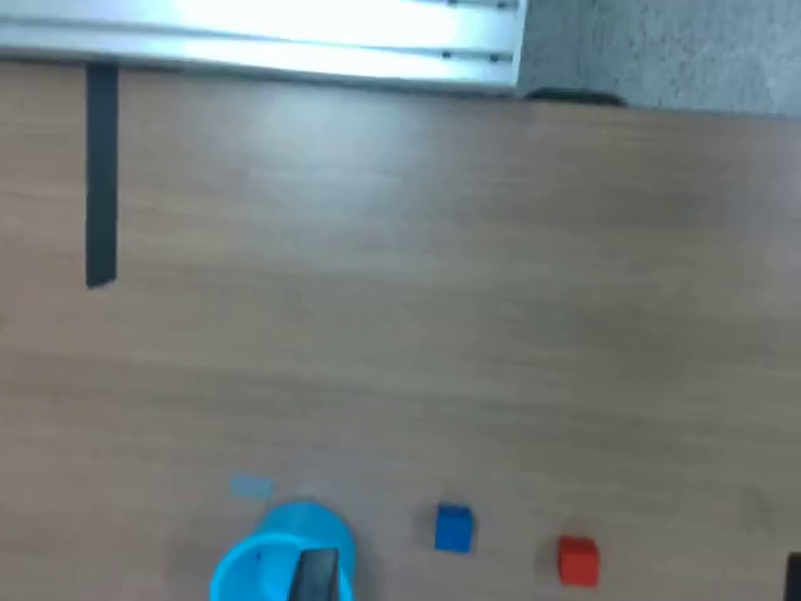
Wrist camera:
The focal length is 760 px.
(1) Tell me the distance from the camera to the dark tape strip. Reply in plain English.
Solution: The dark tape strip sits 0.564 m from the camera.
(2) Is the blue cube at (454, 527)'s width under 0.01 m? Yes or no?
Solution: No.
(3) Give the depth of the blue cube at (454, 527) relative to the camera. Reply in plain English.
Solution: The camera sees the blue cube at (454, 527) at a depth of 0.558 m.
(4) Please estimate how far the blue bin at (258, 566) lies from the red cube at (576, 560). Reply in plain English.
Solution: The 3D distance between the blue bin and the red cube at (576, 560) comes to 0.241 m.
